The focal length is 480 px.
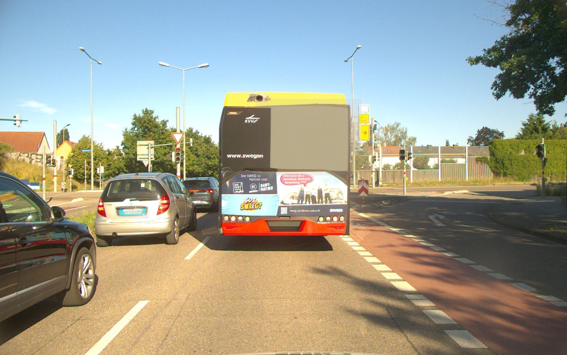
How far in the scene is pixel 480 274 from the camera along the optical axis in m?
7.54

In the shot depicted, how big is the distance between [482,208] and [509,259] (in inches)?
533

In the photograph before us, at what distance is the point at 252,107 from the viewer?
9085 millimetres

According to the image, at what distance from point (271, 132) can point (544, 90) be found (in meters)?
9.95

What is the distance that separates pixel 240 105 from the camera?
908cm

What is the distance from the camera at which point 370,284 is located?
6.87 meters

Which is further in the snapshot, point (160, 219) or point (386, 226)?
point (386, 226)

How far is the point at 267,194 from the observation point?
904 cm

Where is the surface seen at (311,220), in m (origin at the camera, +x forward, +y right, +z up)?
(9.10, 0.44, -0.83)

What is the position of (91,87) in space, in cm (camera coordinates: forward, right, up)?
(4455, -1839, 773)

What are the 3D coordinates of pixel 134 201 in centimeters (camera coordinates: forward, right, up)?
(1036, -334, -56)

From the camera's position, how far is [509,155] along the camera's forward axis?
65.1 metres

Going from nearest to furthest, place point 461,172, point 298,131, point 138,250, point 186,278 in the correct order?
point 186,278
point 298,131
point 138,250
point 461,172

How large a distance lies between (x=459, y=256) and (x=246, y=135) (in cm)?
466

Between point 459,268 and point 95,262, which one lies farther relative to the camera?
point 459,268

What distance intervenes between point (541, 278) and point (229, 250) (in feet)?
18.4

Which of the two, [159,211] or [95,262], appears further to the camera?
[159,211]

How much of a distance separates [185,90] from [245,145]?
82.4ft

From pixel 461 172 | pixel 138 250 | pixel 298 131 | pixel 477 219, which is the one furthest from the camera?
pixel 461 172

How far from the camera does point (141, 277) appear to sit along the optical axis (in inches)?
290

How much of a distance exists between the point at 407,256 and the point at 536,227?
633 cm

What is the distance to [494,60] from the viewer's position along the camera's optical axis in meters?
14.5

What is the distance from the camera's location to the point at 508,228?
1439 cm
